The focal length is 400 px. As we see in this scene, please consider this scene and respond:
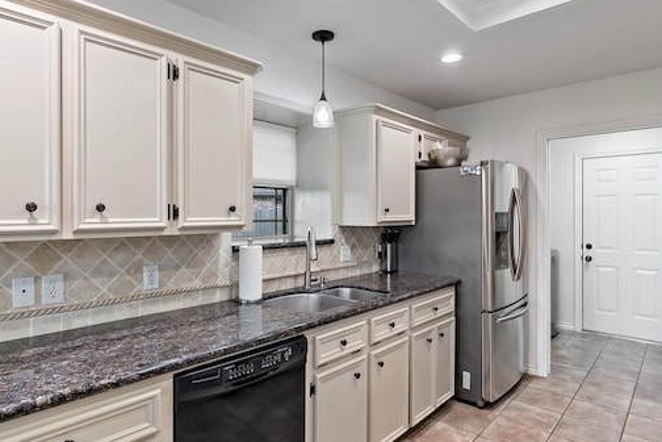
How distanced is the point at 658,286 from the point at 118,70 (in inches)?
216

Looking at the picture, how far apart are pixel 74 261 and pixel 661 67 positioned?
4.10m

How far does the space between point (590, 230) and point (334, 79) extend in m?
3.74

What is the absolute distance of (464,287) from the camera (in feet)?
10.2

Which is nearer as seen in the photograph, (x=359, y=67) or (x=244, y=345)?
(x=244, y=345)

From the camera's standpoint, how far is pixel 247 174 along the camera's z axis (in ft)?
6.75

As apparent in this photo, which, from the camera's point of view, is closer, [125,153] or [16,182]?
[16,182]

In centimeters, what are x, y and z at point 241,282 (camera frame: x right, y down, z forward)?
(-51, 35, 229)

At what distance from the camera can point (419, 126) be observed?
3398 millimetres

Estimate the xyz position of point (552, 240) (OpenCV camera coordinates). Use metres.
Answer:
(2.76, 0.23, 5.12)

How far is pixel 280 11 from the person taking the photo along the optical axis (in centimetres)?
219

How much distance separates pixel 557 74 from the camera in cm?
323

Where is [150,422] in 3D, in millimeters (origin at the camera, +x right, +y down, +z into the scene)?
(-612, 681, 1371)

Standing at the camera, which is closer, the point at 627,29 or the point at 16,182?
the point at 16,182

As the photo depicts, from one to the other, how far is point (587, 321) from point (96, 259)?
5337 millimetres

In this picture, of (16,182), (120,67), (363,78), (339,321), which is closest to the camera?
(16,182)

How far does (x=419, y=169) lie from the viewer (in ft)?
11.2

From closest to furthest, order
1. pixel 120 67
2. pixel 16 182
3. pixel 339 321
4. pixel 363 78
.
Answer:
1. pixel 16 182
2. pixel 120 67
3. pixel 339 321
4. pixel 363 78

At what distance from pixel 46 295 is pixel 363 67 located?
2.50 metres

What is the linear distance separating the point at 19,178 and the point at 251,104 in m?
1.06

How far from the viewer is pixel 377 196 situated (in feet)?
9.67

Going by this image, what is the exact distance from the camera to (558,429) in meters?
2.79

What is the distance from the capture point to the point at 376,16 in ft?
7.39
